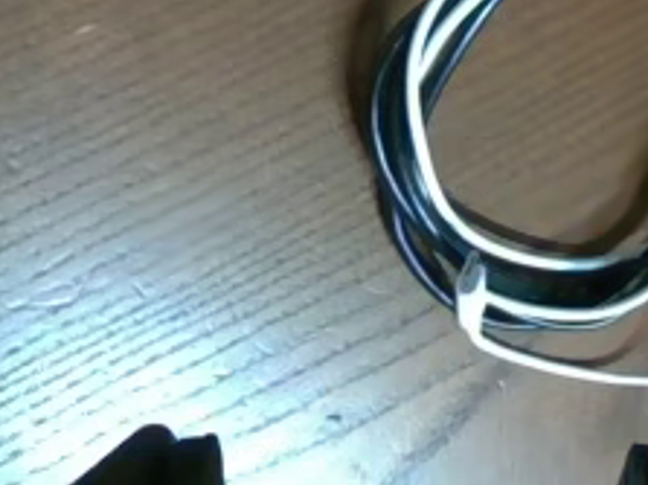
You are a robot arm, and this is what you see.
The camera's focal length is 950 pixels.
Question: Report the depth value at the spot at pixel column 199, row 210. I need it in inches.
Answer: approx. 8.9 in

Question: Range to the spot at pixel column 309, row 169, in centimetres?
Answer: approx. 23.3 cm

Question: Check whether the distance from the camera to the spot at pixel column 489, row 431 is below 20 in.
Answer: yes

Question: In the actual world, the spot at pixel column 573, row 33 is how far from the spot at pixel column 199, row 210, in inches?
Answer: approx. 4.4 in

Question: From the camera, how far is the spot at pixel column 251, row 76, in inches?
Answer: approx. 8.7 in

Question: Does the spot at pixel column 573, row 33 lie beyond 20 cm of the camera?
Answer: yes

